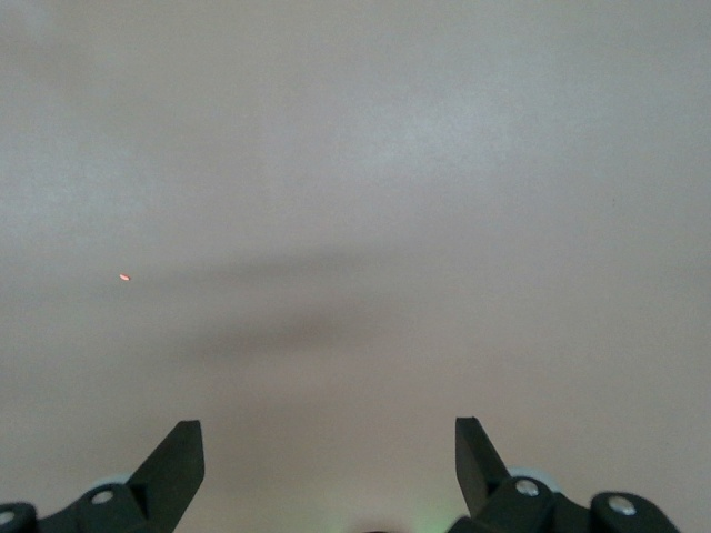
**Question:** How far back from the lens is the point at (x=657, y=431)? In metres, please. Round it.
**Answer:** 0.65 m

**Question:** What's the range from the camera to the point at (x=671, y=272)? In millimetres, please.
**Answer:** 601 mm

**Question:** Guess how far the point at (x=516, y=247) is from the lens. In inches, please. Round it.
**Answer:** 24 in

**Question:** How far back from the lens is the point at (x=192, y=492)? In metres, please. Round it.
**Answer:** 0.14 m

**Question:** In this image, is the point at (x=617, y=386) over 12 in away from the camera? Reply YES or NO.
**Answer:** YES

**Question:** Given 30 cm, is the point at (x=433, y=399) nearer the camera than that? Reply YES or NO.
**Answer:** NO

